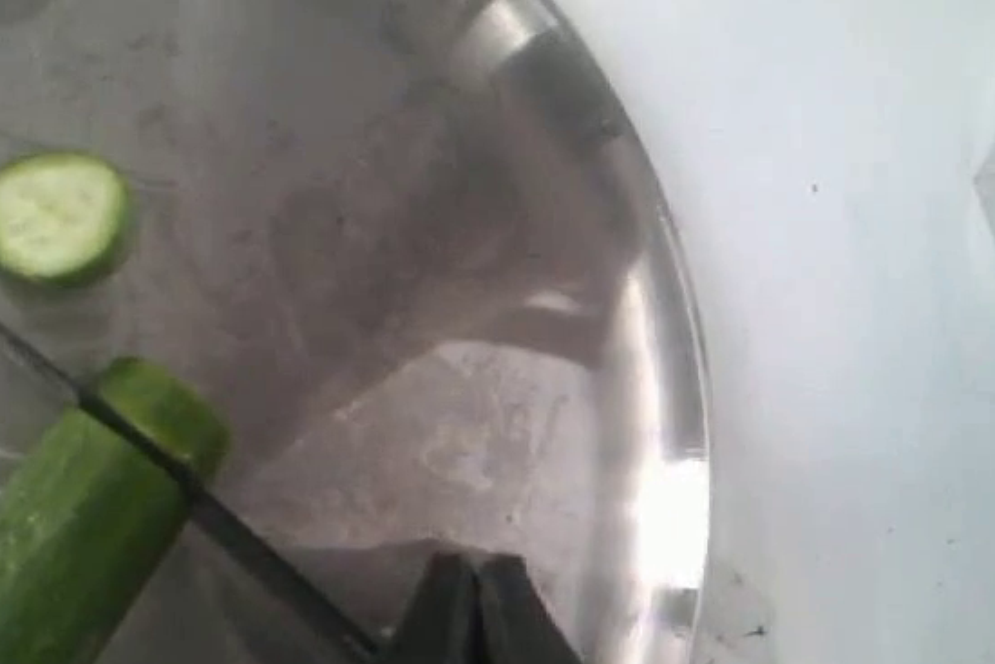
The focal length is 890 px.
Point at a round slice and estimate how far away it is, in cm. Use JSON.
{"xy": [58, 214], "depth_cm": 14.9}
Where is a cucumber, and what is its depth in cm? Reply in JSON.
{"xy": [33, 576], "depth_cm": 13.0}
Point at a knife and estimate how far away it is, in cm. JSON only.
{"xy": [261, 552], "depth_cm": 17.3}
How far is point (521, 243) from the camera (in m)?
0.211
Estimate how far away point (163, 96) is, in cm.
16.4
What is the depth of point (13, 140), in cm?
15.0
